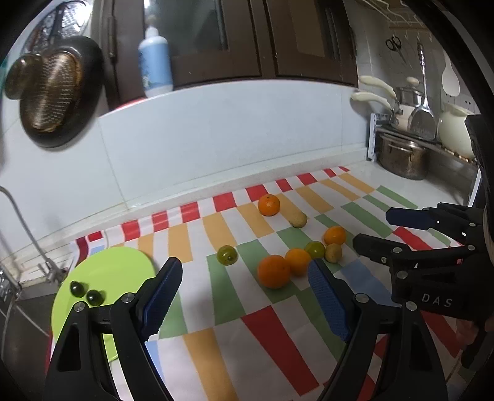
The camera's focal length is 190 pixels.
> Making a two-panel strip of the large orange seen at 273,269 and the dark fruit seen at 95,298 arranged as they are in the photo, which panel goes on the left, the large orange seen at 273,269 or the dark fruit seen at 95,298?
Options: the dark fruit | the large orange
the dark fruit
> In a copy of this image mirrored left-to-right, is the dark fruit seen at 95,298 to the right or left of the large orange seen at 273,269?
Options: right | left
right
